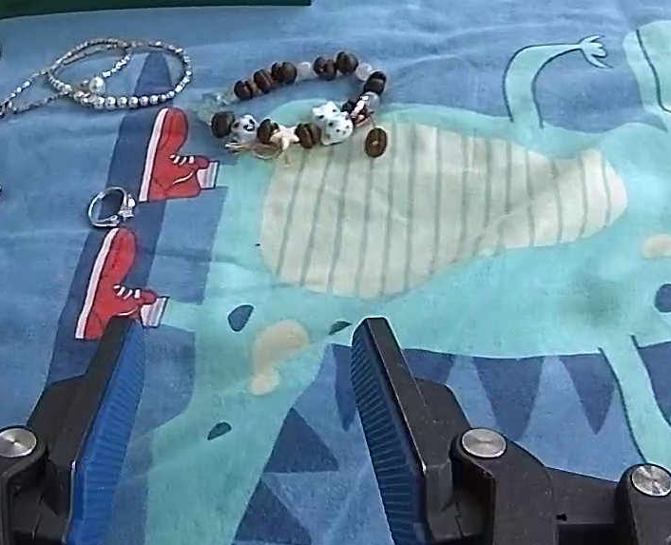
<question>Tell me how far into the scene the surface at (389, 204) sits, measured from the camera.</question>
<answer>Approximately 21.0cm.</answer>
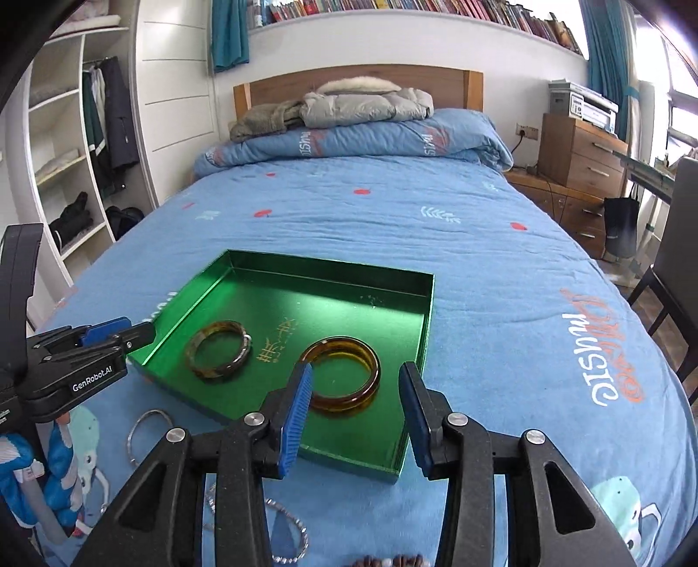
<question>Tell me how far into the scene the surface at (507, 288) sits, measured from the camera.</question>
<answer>Approximately 33.1cm.</answer>
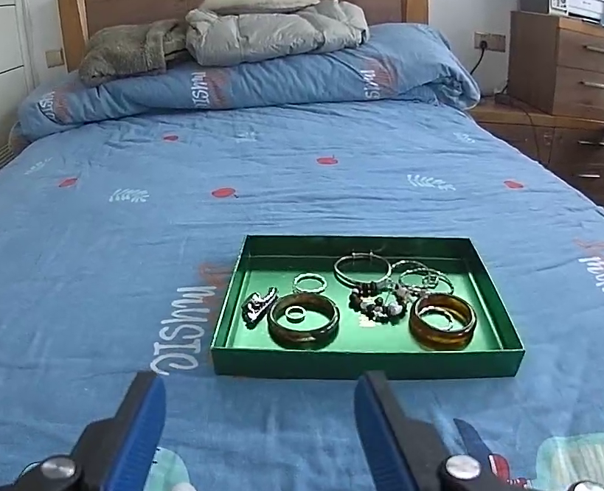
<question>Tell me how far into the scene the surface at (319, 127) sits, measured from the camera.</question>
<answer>Approximately 117.4cm.</answer>
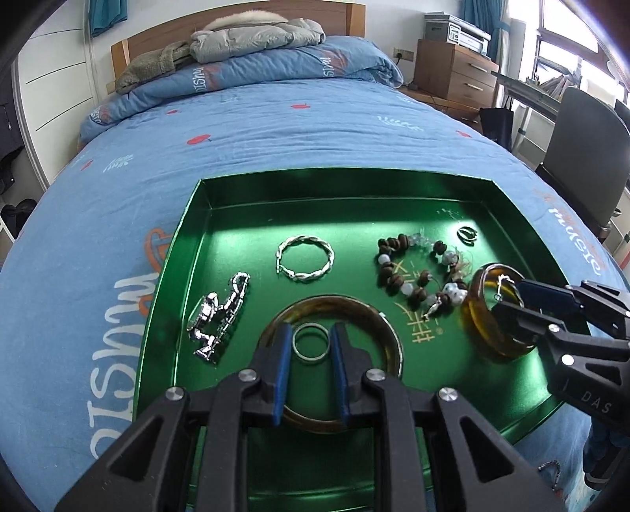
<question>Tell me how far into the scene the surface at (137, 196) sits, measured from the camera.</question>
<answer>Approximately 23.5cm.</answer>
